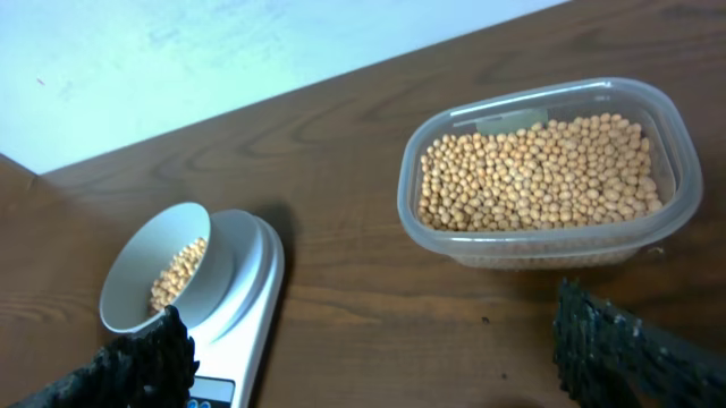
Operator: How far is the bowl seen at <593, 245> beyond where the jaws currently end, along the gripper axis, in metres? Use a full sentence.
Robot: The along-axis distance from the fingertips to the bowl seen at <593, 245> works out to 0.087 metres.
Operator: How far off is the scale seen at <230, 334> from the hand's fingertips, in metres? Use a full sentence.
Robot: The scale seen at <230, 334> lies roughly 0.251 metres from the fingertips.
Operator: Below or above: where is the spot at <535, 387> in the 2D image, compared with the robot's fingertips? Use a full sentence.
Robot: The spot at <535, 387> appears below the robot's fingertips in the 2D image.
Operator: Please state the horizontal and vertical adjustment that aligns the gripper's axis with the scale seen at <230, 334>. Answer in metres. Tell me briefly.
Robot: It's 0.109 metres to the left and 0.159 metres down.
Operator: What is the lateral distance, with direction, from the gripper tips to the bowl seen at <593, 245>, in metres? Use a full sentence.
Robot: Lining my fingers up with the bowl seen at <593, 245> takes a sideways move of 0.118 metres to the right.
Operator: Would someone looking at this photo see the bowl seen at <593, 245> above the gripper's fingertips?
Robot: Yes.
